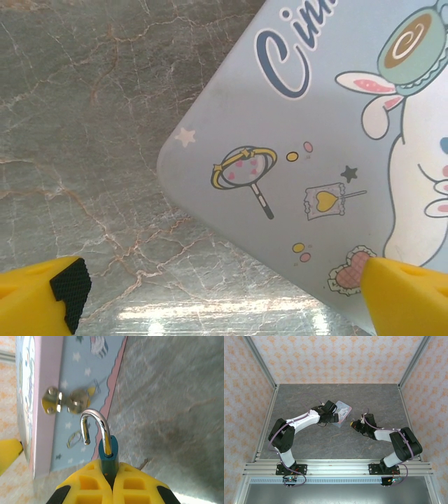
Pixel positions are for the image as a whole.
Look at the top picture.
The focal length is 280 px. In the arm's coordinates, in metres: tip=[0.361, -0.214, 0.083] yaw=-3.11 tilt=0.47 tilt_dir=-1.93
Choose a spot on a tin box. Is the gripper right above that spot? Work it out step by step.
Tin box: pixel (315, 140)
Going straight down, the gripper lands at: (202, 225)
Offset right in the image ~ 0.030 m
Offset up in the image ~ 0.043 m
Image right, in the arm's axes = (cos(yaw), sin(yaw)) = (cos(-3.11), sin(-3.11)) = (-1.000, -0.032)
Image up, in the arm's axes = (-sin(yaw), cos(yaw)) = (0.032, -1.000)
Move = offset right * image right + offset up * image up = 0.030 * (-1.000, -0.032) + 0.043 * (0.032, -1.000) = (-0.029, -0.044) m
New position = tip + move = (0.361, -0.214) + (-0.029, -0.044) = (0.332, -0.258) m
Distance to move = sqrt((-0.029)**2 + (-0.044)**2) = 0.053 m
Lined up (within 0.02 m)? 0.053 >= 0.02, so no
